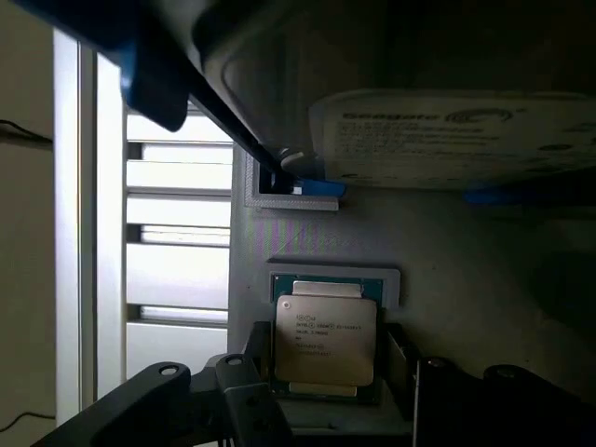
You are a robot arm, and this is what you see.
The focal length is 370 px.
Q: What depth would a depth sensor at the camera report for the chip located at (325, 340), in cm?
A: 14.9
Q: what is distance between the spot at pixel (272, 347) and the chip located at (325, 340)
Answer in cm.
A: 2.2
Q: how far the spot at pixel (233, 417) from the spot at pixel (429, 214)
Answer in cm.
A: 11.7
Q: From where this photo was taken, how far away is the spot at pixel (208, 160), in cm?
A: 17.1
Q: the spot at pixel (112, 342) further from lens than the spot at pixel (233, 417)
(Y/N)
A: Y.
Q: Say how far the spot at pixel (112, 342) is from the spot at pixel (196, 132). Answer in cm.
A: 11.1
